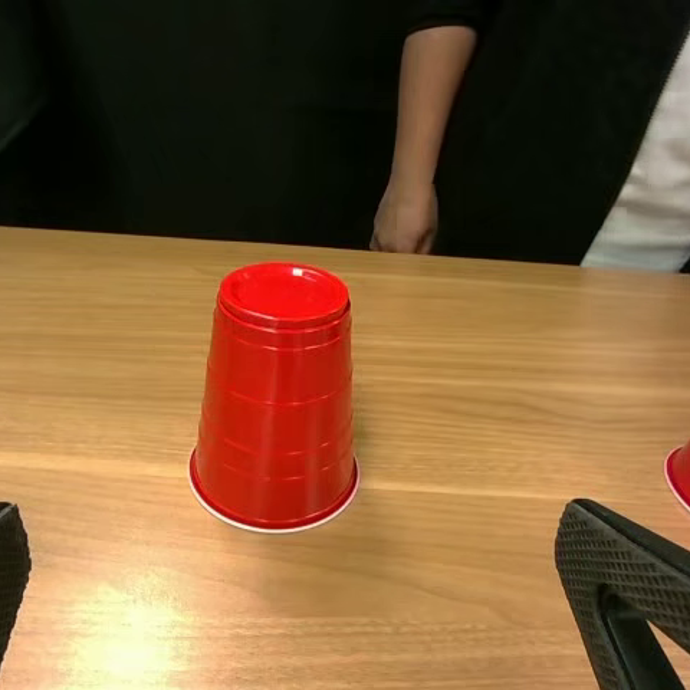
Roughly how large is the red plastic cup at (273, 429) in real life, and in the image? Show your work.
Physical size: about 13.5 cm
Edges: (273, 263), (273, 531)
Size in the image = 531 - 263 = 268 px
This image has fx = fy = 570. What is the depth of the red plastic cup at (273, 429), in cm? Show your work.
Depth = focal length * physical size / size in the image = 570 * 13.5 / 268 = 28.7 cm
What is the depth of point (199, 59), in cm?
61.7
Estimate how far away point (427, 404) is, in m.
0.38
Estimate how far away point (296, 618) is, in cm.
24.3
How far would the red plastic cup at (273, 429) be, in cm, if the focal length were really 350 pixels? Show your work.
Depth = focal length * physical size / size in the image = 350 * 13.5 / 268 = 17.6 cm
